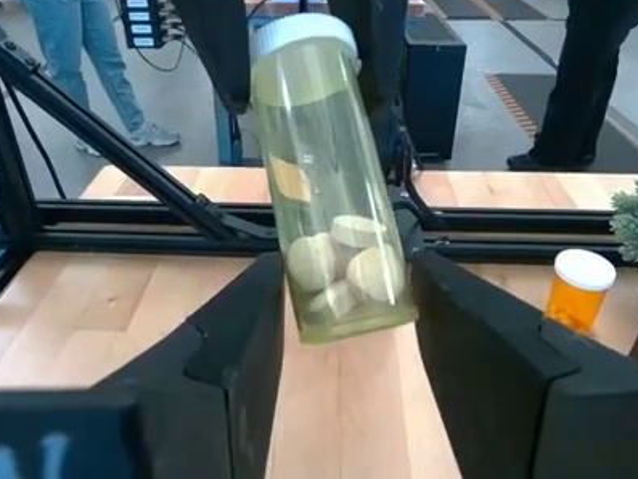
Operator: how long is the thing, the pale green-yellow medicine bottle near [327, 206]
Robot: 6.6 cm
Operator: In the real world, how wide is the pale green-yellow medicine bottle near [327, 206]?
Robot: 2.3 cm
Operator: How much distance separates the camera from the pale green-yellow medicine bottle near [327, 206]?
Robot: 9.9 cm
